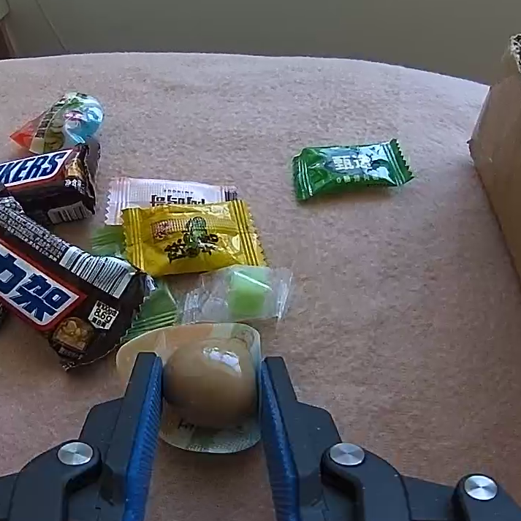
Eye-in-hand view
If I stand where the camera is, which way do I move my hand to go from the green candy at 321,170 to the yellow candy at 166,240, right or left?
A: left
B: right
A: left
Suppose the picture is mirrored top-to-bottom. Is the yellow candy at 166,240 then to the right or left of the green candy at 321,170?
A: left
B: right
A: left
